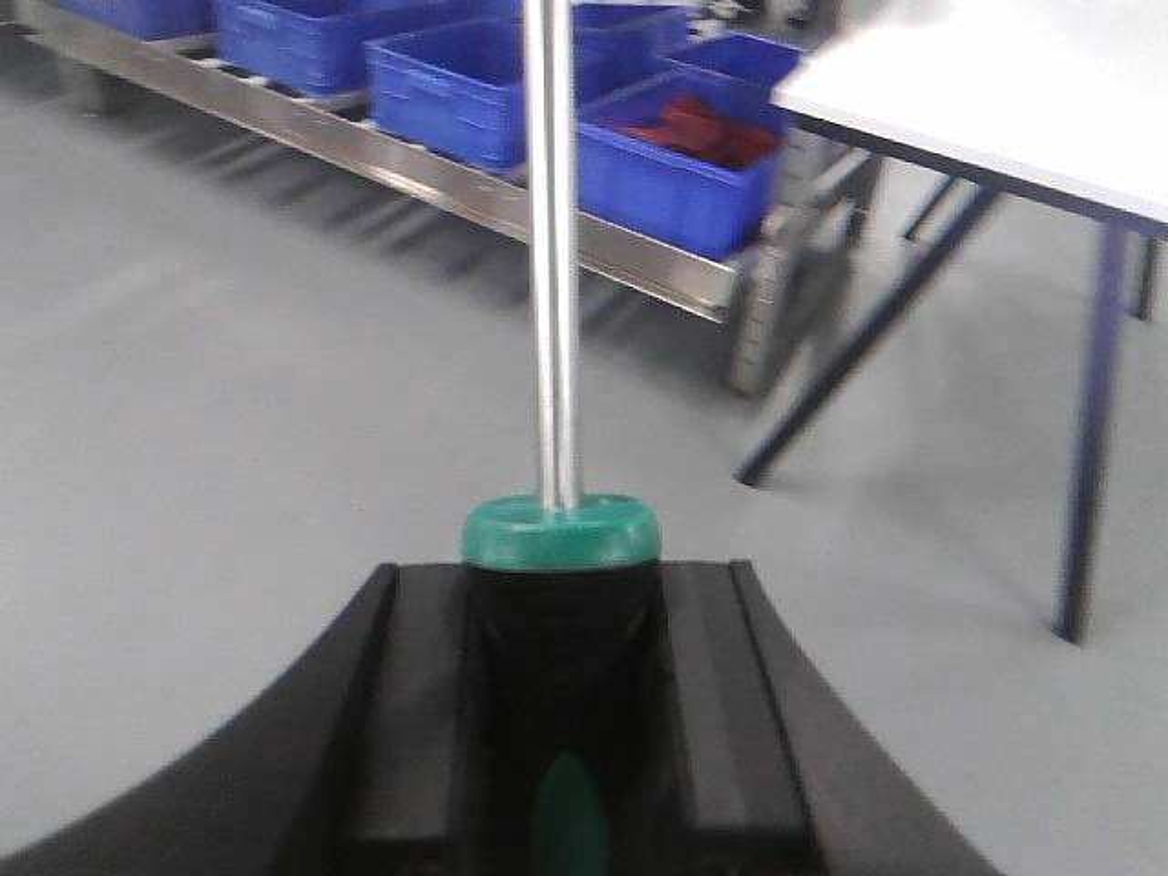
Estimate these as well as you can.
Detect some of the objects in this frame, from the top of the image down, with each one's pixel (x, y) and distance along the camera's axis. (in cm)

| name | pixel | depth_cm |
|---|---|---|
| blue plastic bin | [749, 66] | 205.1 |
| blue plastic bin | [457, 90] | 167.8 |
| red cloth | [690, 126] | 179.3 |
| blue plastic bin | [703, 208] | 148.4 |

